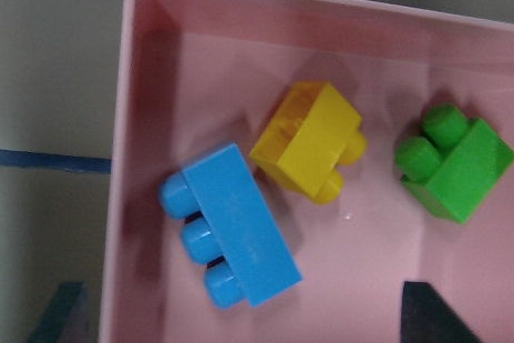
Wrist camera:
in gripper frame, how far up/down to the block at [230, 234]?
4.0 cm down
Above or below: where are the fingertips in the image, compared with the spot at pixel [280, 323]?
above
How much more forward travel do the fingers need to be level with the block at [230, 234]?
15.1 cm
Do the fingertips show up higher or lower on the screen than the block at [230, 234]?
lower
